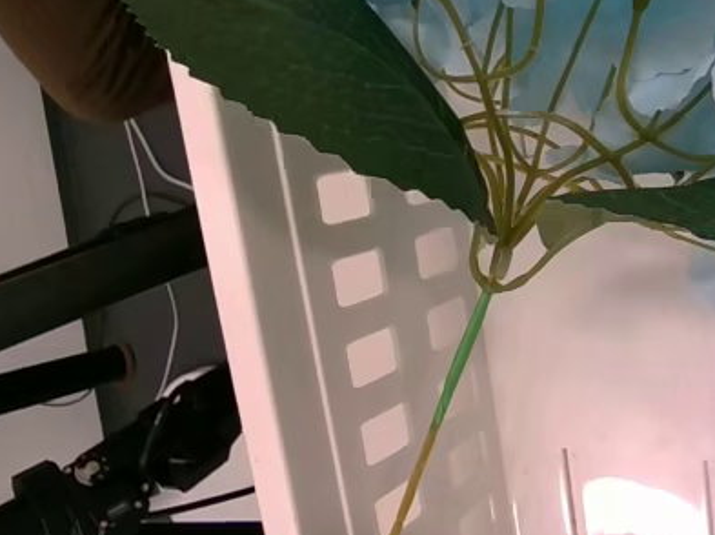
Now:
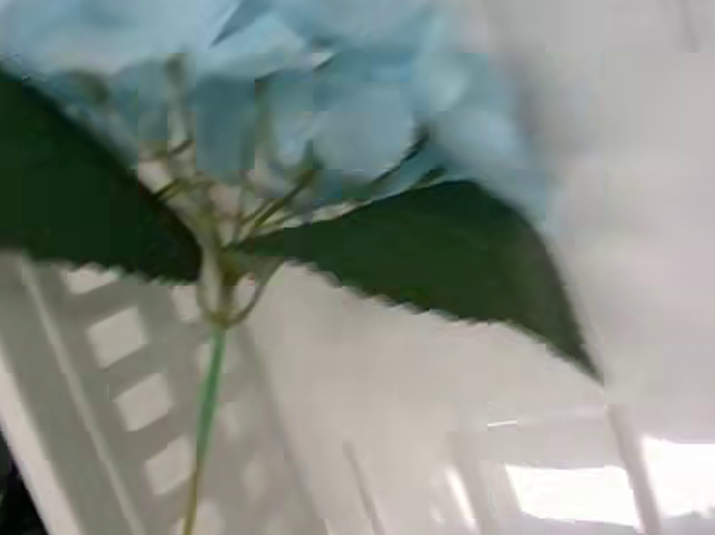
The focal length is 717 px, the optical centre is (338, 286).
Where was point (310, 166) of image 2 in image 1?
[677, 115]
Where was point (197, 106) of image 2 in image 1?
[547, 20]
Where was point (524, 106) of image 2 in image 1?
out of view
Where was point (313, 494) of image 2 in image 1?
[511, 493]
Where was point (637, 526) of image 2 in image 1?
out of view
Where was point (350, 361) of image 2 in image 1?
[597, 356]
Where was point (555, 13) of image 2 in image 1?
out of view
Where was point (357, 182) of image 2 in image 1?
out of view
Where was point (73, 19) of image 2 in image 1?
out of view
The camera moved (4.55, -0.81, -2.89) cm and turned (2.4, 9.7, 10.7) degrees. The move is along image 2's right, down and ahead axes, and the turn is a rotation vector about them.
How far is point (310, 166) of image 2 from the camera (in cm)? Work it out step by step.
In image 1: (677, 115)
Lens distortion: small
Corrected for the turn = (677, 115) rotated by (-2.4, -9.7, -10.7) degrees = (505, 110)
Shift in x = 505 − 310 = 195 px
Pixels from centre = 505 − 338 = 167 px
Depth = (focal length × move right − pixels from centre × move ahead) / shift = (717 × 4.55 − 167 × (-2.89)) / 195 = (3262.35 − (-482.63)) / 195 = 3744.98 / 195 = 19.2 cm
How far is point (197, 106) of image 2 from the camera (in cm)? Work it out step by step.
In image 1: (547, 20)
Lens distortion: small
Corrected for the turn = (547, 20) rotated by (-2.4, -9.7, -10.7) degrees = (372, 39)
Shift in x = 372 − 197 = 175 px
Pixels from centre = 372 − 338 = 34 px
Depth = (focal length × move right − pixels from centre × move ahead) / shift = (717 × 4.55 − 34 × (-2.89)) / 175 = (3262.35 − (-98.26)) / 175 = 3360.61 / 175 = 19.2 cm
